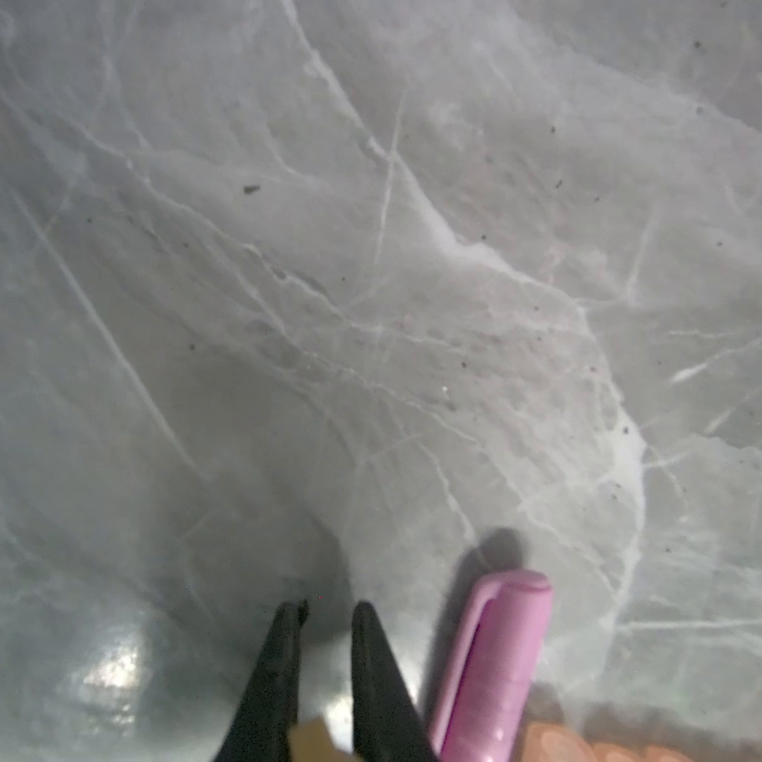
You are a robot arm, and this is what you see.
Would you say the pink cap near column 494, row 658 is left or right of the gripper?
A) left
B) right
B
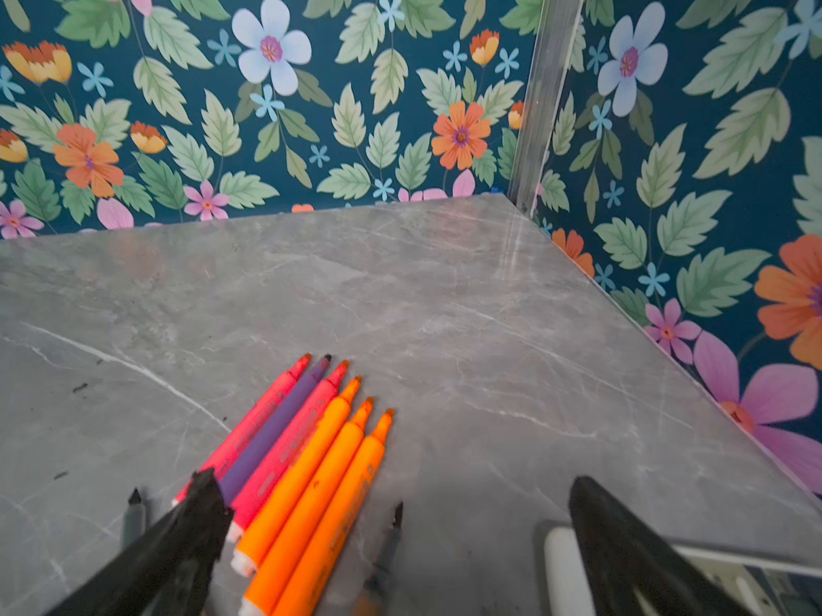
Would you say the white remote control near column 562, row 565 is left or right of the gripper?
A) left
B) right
B
